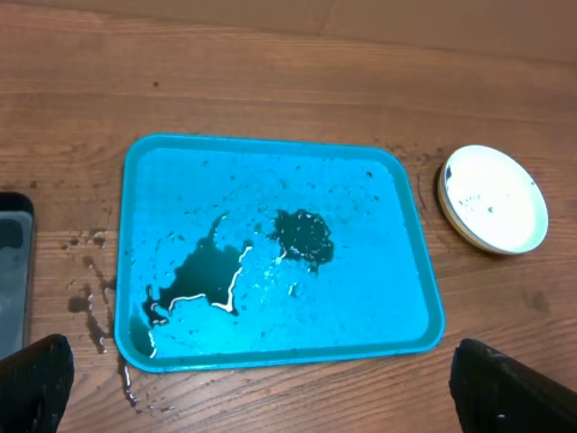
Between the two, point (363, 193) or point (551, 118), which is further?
point (551, 118)

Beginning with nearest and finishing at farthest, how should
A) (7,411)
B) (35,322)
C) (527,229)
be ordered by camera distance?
(7,411) < (35,322) < (527,229)

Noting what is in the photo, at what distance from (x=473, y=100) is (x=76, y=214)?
0.714 metres

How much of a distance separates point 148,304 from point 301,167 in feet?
0.934

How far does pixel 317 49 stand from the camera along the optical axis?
69.9cm

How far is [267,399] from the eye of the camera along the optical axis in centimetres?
43.6

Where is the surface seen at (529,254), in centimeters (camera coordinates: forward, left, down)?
(64.0, -38.0, 6.0)

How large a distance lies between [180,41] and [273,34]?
16.6 cm

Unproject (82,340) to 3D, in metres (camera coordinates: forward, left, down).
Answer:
(0.402, 0.221, 0.133)

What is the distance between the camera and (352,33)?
726mm

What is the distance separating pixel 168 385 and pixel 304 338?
0.540 ft

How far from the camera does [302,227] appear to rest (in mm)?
535

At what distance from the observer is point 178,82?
58.2 cm

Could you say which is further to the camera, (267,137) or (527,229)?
(527,229)

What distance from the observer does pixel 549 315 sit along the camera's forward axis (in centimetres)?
60.0

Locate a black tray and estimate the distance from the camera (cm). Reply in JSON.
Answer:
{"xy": [27, 243], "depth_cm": 42.1}

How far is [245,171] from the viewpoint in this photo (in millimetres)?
546

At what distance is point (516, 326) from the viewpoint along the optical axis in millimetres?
575
